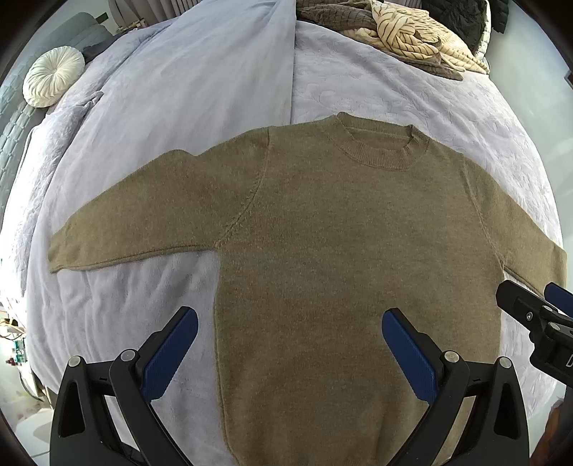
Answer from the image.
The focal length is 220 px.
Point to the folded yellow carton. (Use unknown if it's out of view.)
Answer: unknown
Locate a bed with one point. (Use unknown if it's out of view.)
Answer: (358, 72)
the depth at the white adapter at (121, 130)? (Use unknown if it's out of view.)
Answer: unknown
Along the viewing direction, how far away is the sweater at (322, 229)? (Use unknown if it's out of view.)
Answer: About 25.6 cm
